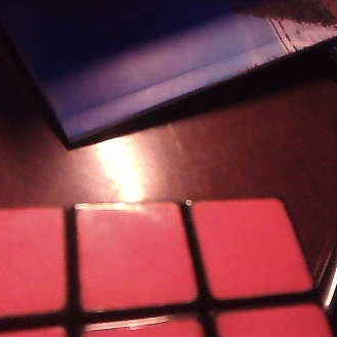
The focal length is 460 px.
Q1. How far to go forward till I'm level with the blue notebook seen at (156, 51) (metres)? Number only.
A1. 0.116

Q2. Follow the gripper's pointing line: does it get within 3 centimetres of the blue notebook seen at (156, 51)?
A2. yes

